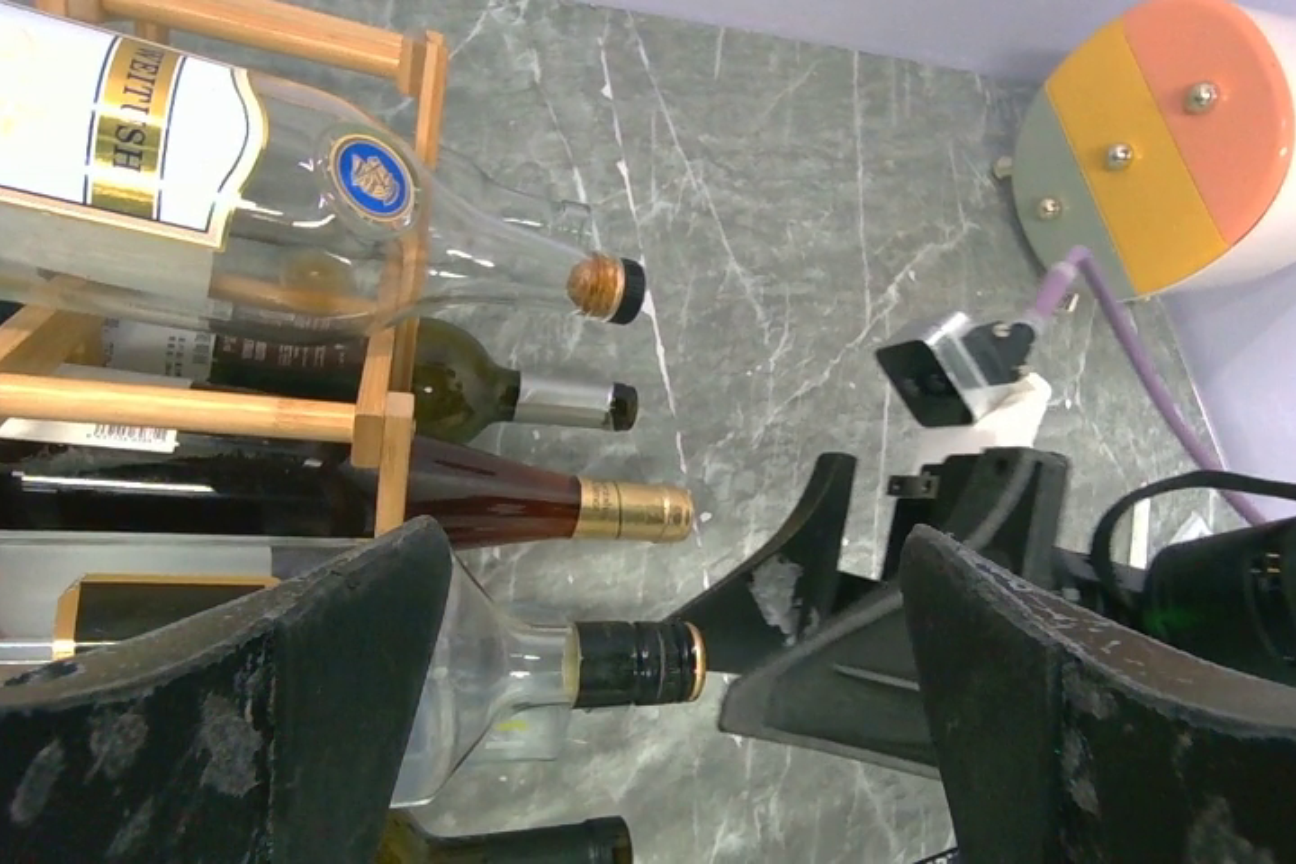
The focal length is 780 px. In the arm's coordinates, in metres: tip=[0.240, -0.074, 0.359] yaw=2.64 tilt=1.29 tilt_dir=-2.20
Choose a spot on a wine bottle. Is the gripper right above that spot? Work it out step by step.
Wine bottle: pixel (162, 175)
Spot straight below the gripper: (529, 618)
Offset right in the picture: about -0.123 m
Offset up in the picture: about 0.108 m
Picture right, in the arm's axes = (cos(yaw), sin(yaw)) = (cos(2.64), sin(2.64)) = (-0.877, 0.481)
Picture up, in the arm's axes = (-sin(yaw), cos(yaw)) = (-0.481, -0.877)
Move = offset right * picture right + offset up * picture up = -0.123 * (-0.877, 0.481) + 0.108 * (-0.481, -0.877) = (0.056, -0.154) m
New position = tip + move = (0.240, -0.074) + (0.056, -0.154) = (0.296, -0.228) m
Length of the move = sqrt(0.056^2 + (-0.154)^2) = 0.164 m
Lined up (within 0.02 m)? 0.164 >= 0.02, so no
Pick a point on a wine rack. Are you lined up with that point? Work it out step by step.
Wine rack: pixel (2, 386)
Spot straight below the gripper: (529, 618)
Offset right in the picture: about -0.155 m
Offset up in the picture: about 0.052 m
Picture right, in the arm's axes = (cos(yaw), sin(yaw)) = (cos(2.64), sin(2.64)) = (-0.877, 0.481)
Picture up, in the arm's axes = (-sin(yaw), cos(yaw)) = (-0.481, -0.877)
Move = offset right * picture right + offset up * picture up = -0.155 * (-0.877, 0.481) + 0.052 * (-0.481, -0.877) = (0.111, -0.120) m
New position = tip + move = (0.240, -0.074) + (0.111, -0.120) = (0.351, -0.194) m
Length of the move = sqrt(0.111^2 + (-0.120)^2) = 0.163 m
Lined up (within 0.02 m)? 0.163 >= 0.02, so no
